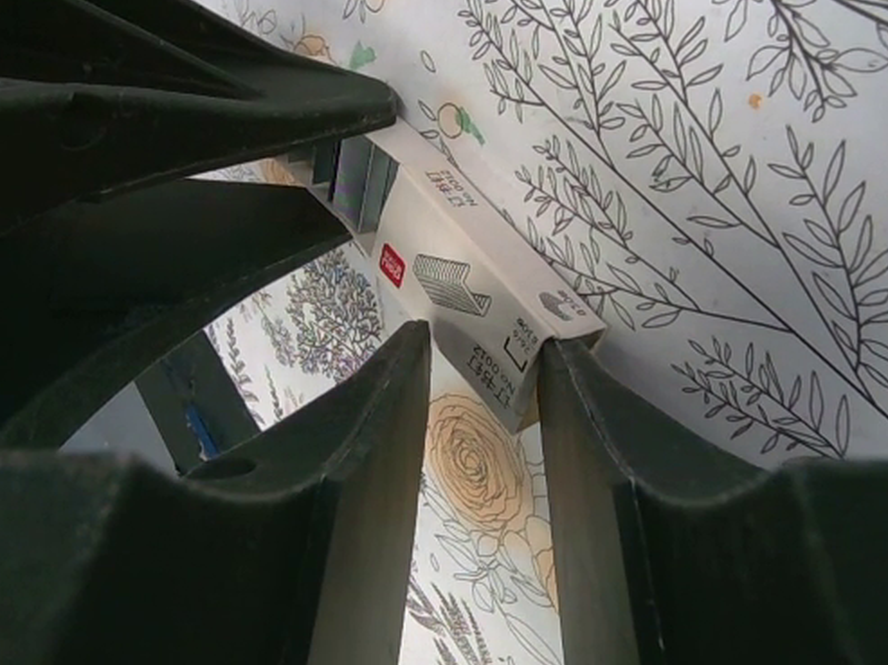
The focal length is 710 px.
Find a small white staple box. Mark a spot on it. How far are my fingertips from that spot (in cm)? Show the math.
Where the fingertips would meet: pixel (484, 335), depth ~ 14.9 cm
Small white staple box: pixel (456, 264), depth ~ 14.7 cm
Forward = object depth - fingertip depth = 14.7 - 14.9 = -0.2 cm
Right of the fingertips ~ -0.6 cm
Down from the fingertips ~ -1.5 cm
Total distance = sqrt(forward**2 + right**2 + down**2) = sqrt((-0.2)**2 + (-0.6)**2 + (-1.5)**2) = 1.6 cm
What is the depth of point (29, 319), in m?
0.132
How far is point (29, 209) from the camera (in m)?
0.102
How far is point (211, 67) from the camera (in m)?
0.141
